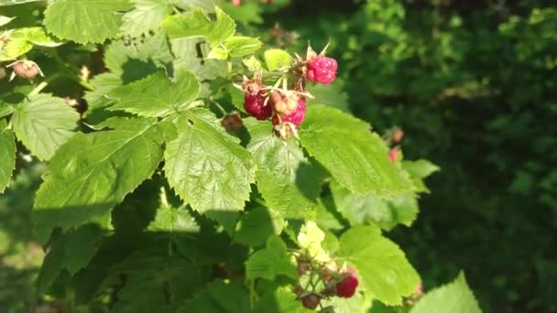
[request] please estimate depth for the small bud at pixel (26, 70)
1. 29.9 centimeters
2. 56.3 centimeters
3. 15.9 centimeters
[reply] 2
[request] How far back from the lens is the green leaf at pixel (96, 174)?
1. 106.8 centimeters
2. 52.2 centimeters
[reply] 2
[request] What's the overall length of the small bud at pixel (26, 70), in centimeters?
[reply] 1.8 centimeters
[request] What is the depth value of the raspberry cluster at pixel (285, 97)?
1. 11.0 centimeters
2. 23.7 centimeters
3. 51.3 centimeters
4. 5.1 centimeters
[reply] 3
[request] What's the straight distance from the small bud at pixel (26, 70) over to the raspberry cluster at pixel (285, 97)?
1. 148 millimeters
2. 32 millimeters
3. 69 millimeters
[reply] 1
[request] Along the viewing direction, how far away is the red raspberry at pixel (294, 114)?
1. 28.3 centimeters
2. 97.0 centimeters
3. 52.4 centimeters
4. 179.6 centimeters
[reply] 3
